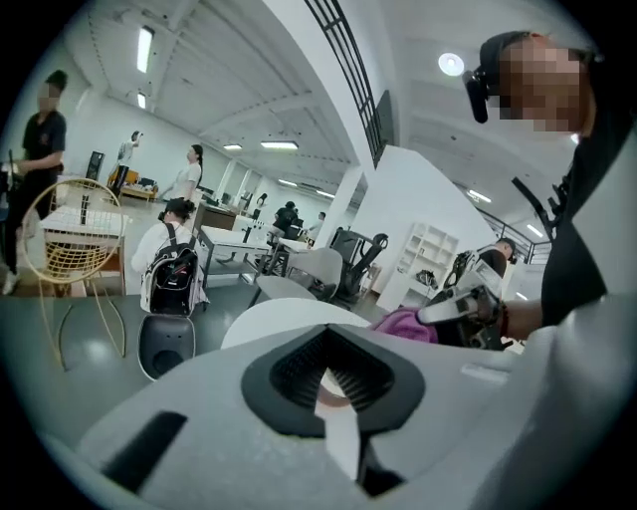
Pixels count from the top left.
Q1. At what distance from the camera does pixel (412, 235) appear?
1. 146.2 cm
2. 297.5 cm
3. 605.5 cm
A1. 2.

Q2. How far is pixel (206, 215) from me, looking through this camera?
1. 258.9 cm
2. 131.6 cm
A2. 1.

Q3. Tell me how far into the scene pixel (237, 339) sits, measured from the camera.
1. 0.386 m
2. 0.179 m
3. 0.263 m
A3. 3.

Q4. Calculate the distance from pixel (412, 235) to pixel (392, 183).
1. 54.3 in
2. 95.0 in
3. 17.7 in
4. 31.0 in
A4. 1.

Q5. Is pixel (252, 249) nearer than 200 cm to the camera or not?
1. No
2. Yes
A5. 2.

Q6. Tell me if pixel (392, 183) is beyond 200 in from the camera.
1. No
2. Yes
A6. 1.

